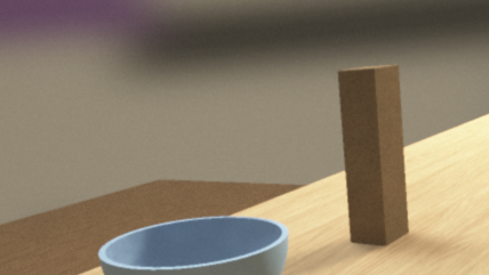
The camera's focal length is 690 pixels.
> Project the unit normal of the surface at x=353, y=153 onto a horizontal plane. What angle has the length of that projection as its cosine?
0°.
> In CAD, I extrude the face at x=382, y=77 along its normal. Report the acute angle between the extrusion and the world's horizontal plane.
0°.
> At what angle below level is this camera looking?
7°.
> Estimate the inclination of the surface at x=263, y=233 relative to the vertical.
10°.
